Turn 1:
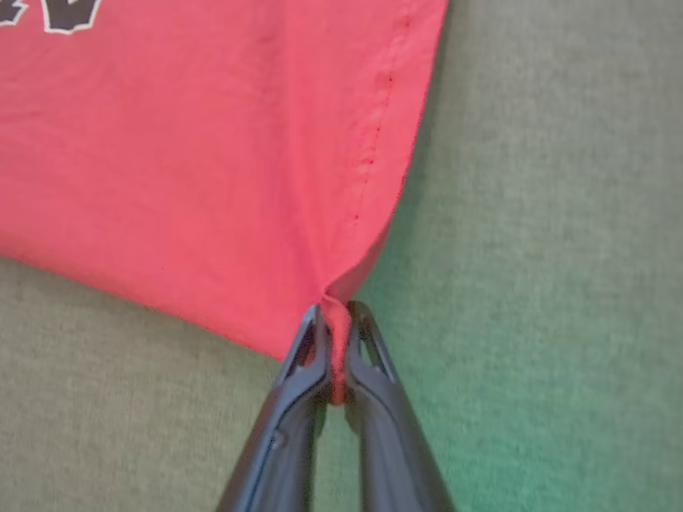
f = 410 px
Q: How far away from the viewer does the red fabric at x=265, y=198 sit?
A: about 14.4 cm
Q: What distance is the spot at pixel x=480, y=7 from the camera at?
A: about 15.8 cm
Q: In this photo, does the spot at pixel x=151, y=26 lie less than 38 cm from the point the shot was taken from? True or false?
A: true
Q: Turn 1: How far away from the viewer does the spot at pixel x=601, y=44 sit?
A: about 14.2 cm
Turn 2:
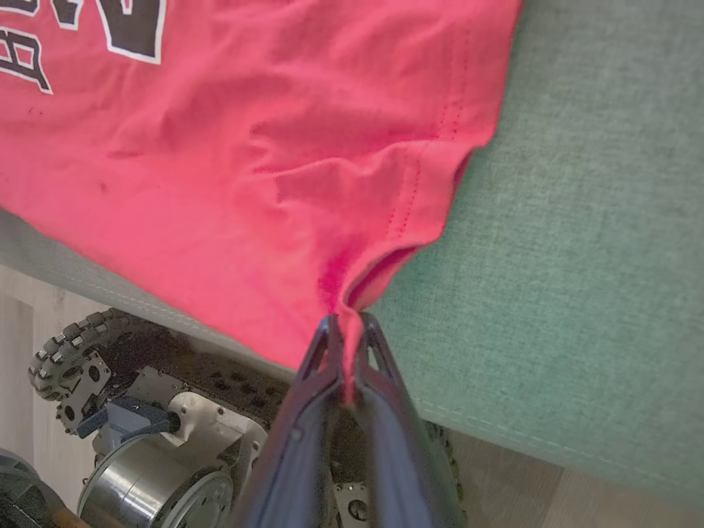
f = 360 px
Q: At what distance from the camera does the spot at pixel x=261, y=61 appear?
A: about 16.3 cm
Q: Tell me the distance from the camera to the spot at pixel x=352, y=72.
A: about 15.0 cm
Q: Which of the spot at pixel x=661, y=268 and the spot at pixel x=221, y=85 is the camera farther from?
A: the spot at pixel x=221, y=85
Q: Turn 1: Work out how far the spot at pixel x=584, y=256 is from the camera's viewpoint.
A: about 12.4 cm
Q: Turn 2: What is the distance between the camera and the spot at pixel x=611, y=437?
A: about 13.1 cm
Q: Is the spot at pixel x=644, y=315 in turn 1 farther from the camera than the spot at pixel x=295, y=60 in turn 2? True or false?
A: false
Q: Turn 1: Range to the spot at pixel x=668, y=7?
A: about 14.2 cm
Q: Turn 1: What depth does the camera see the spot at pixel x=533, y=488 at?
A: about 11.3 cm
